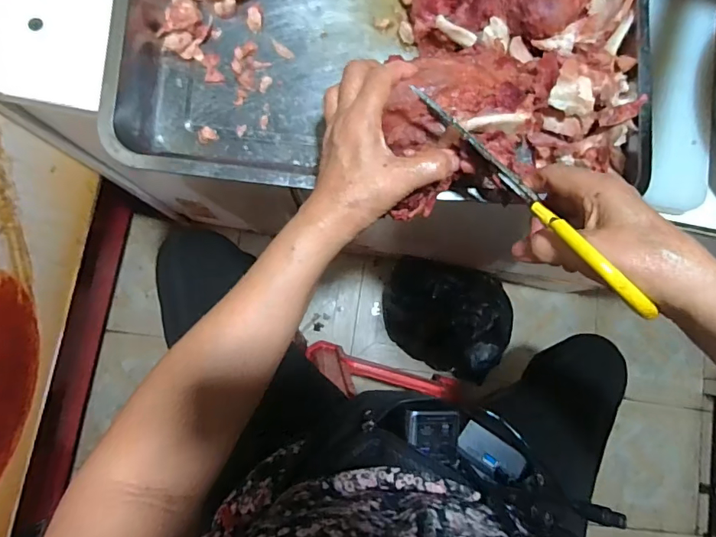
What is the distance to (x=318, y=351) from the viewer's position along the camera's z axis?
1052 millimetres

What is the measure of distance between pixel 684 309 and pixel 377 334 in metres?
0.895

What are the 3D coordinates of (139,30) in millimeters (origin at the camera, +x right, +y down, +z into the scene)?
(-200, -220, 441)

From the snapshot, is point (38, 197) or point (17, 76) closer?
point (17, 76)

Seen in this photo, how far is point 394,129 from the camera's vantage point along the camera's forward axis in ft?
1.208

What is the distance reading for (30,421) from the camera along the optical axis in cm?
69.6

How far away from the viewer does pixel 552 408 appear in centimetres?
61.1

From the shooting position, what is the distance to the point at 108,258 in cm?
99.2

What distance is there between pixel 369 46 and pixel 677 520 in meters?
1.406

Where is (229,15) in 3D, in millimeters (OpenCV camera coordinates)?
(-126, -250, 466)

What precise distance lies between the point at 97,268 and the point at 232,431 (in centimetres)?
77.8

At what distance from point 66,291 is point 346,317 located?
58.1cm

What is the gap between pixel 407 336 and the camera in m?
1.044

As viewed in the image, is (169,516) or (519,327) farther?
(519,327)

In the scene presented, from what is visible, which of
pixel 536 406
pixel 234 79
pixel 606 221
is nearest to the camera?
pixel 606 221

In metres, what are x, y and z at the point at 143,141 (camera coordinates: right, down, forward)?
(-0.190, -0.113, 0.425)

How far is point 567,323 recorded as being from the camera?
3.844 ft

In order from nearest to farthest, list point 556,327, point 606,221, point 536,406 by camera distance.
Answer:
point 606,221 < point 536,406 < point 556,327

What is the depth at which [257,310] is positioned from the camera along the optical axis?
32.4 cm

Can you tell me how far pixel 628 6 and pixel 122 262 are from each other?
1.087 m

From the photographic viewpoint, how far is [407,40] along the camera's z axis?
18.51 inches

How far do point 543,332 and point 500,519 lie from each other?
36.57 inches

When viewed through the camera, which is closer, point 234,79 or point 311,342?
point 234,79
